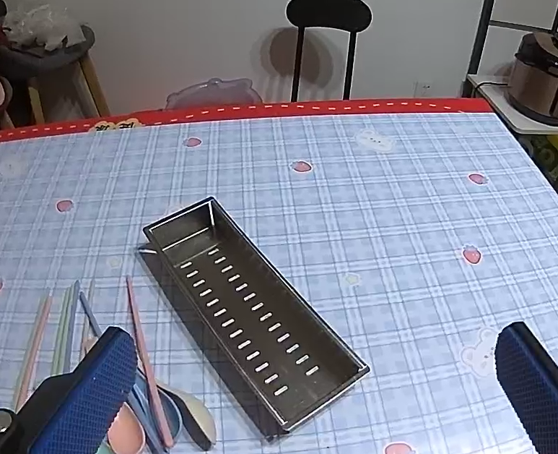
The point at (x=494, y=63) and the point at (x=331, y=198): distance? In centimeters, please.
133.4 cm
Compute the depth difference, the point at (x=55, y=36) minus the point at (x=555, y=353). In centimeters, please.
63.5 cm
The point at (x=112, y=9) is how far from the point at (x=55, y=36)? In centimeters, please.
26.1 cm
Tell me the distance from the camera to the point at (x=421, y=110). In centimeters, please.
75.7 cm
Which is closest to the camera between the point at (x=240, y=48) and the point at (x=331, y=198)?
the point at (x=331, y=198)
How far from the camera would you say the point at (x=494, y=63) is? In centimeters, please.
151.2 cm
Distance of the point at (x=112, y=9) from the lens? In centimeters, please.
123.2 cm
